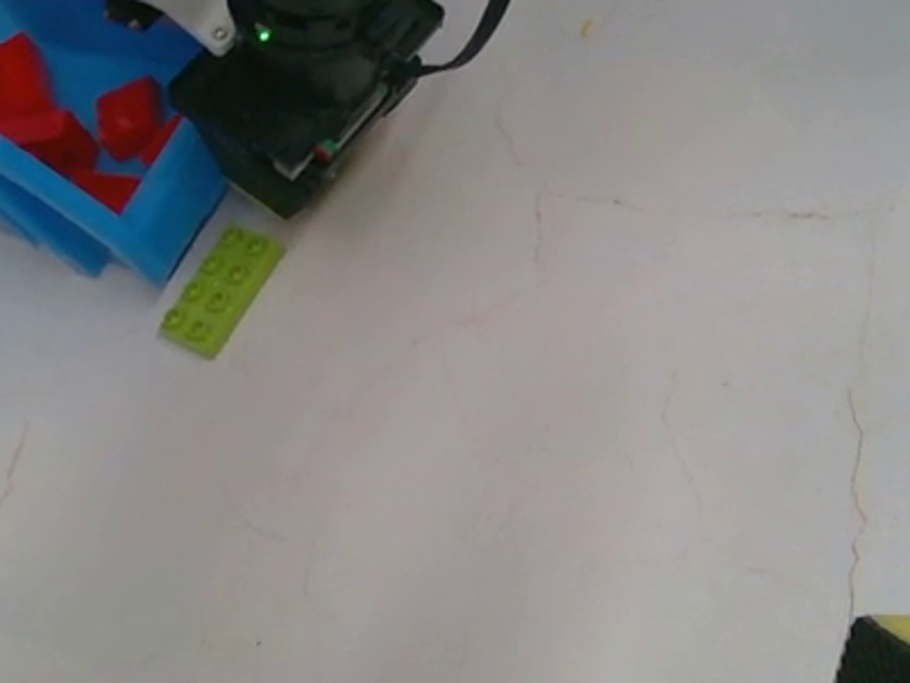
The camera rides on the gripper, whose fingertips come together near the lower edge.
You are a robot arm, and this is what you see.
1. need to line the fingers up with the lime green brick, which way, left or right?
Left.
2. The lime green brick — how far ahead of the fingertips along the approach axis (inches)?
12.1 inches.
